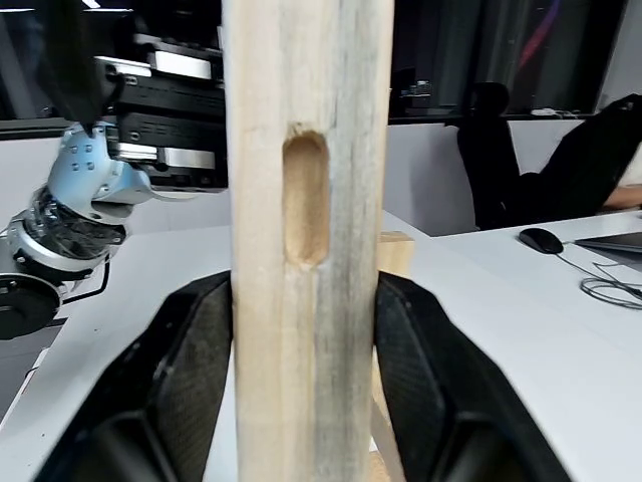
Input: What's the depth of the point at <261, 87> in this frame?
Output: The z-distance from the camera to the point at <261, 87> is 7.4 centimetres.
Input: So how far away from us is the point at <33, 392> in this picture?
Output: The z-distance from the camera to the point at <33, 392> is 35.3 centimetres.
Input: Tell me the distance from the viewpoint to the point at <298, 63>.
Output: The depth of the point at <298, 63> is 7.3 centimetres.
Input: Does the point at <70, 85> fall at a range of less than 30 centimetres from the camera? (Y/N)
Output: Y
